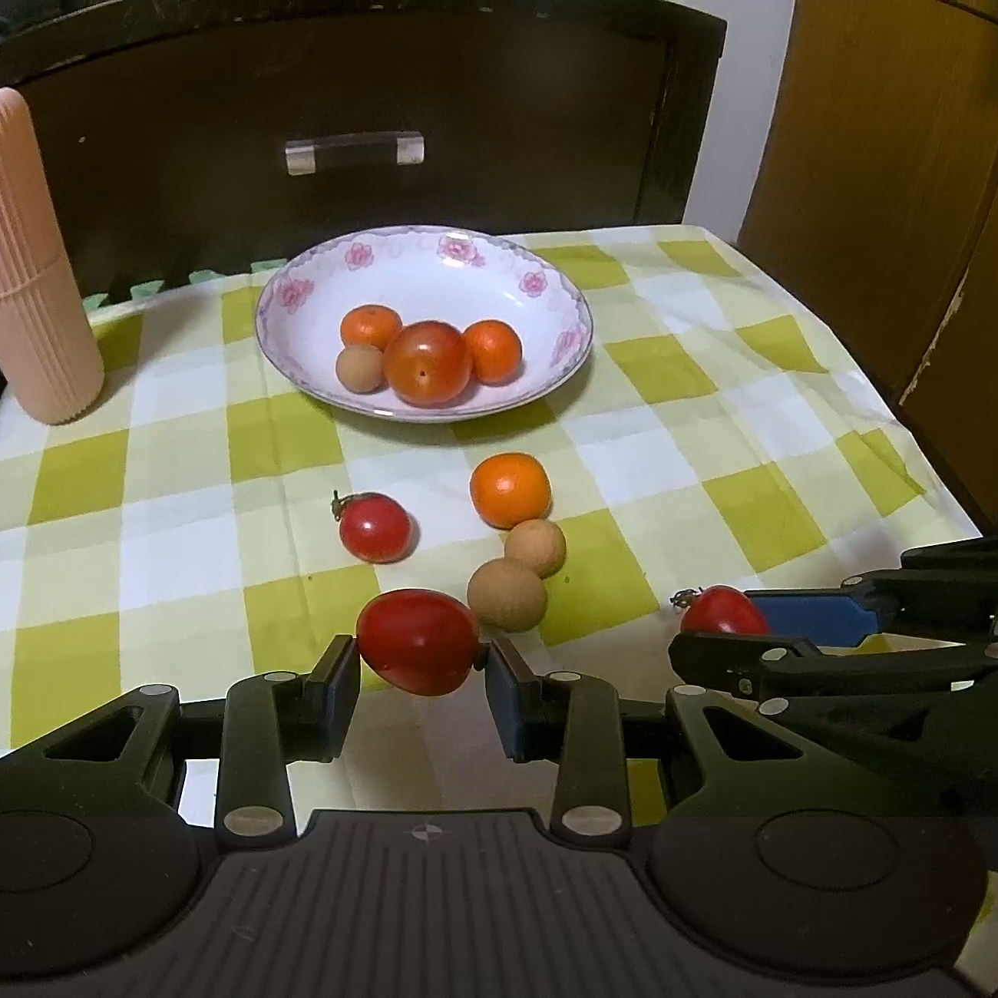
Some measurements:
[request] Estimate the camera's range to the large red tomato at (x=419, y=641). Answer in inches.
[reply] 5.7 in.
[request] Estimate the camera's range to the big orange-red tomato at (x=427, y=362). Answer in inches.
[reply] 10.2 in.
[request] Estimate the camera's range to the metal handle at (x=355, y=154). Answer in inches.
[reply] 12.5 in.
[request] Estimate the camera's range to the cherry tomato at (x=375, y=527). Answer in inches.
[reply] 9.0 in.
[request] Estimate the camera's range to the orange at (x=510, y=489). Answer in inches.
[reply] 9.3 in.
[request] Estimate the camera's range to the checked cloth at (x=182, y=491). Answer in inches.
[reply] 10.2 in.
